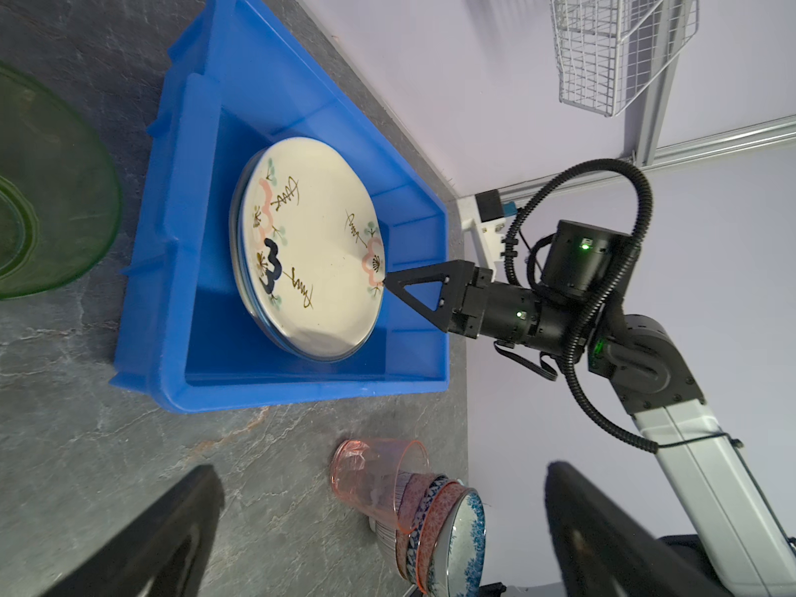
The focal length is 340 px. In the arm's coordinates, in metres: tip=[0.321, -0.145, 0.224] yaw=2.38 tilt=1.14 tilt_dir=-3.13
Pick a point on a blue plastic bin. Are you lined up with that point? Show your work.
Blue plastic bin: pixel (248, 94)
Going straight down, the gripper lands at: (77, 429)
Offset right in the image ≈ 0.062 m
Offset up in the image ≈ 0.244 m
Image right, in the arm's axes = (cos(yaw), sin(yaw)) = (cos(2.38), sin(2.38)) = (-0.724, 0.690)
Image up, in the arm's axes = (-sin(yaw), cos(yaw)) = (-0.690, -0.724)
Move = offset right * image right + offset up * image up = 0.062 * (-0.724, 0.690) + 0.244 * (-0.690, -0.724) = (-0.213, -0.134) m
New position = tip + move = (0.321, -0.145) + (-0.213, -0.134) = (0.108, -0.279) m
Length of the move = sqrt((-0.213)^2 + (-0.134)^2) = 0.252 m
Lined up (within 0.02 m)? 0.252 >= 0.02, so no
